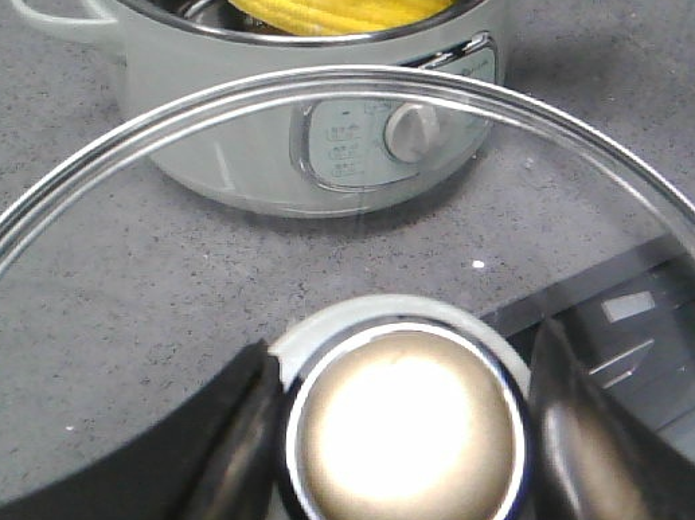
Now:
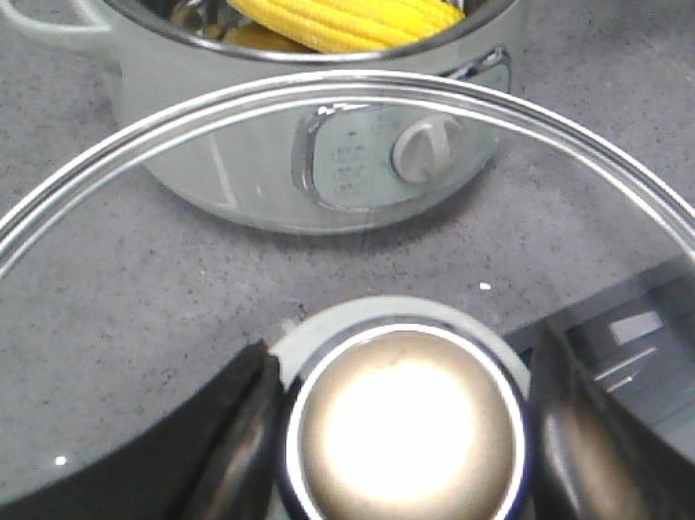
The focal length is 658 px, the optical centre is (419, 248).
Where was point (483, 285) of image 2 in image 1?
[476, 263]
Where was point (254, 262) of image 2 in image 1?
[255, 246]
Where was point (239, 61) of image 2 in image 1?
[241, 45]
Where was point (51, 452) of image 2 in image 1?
[60, 422]
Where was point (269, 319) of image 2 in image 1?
[270, 297]
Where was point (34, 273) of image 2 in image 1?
[44, 259]
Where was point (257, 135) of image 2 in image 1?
[255, 115]
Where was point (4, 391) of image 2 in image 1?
[16, 367]
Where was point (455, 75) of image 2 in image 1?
[441, 58]
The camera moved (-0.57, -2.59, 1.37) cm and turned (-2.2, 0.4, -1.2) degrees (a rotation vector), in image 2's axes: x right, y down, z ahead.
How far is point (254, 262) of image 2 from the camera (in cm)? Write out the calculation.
Same point in image 1: (255, 246)
Lens distortion: small
With the camera's turn undone = (255, 246) rotated by (2.2, -0.4, 1.2) degrees = (250, 217)
Parallax in y = 217 - 262 = -45 px
Pixels from centre = 217 - 248 = -31 px
Depth = (focal length × move down - pixels from centre × move ahead) / parallax = (658 × (-2.59) - (-31) × 1.37) / (-45) = (-1704.22 - (-42.47)) / (-45) = -1661.75 / (-45) = 36.9 cm
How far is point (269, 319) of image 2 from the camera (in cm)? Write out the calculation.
Same point in image 1: (270, 297)
Lens distortion: small
With the camera's turn undone = (270, 297) rotated by (2.2, -0.4, 1.2) degrees = (265, 269)
Parallax in y = 269 - 319 = -50 px
Pixels from centre = 269 - 248 = 21 px
Depth = (focal length × move down - pixels from centre × move ahead) / parallax = (658 × (-2.59) - 21 × 1.37) / (-50) = (-1704.22 - 28.77) / (-50) = -1732.99 / (-50) = 34.7 cm
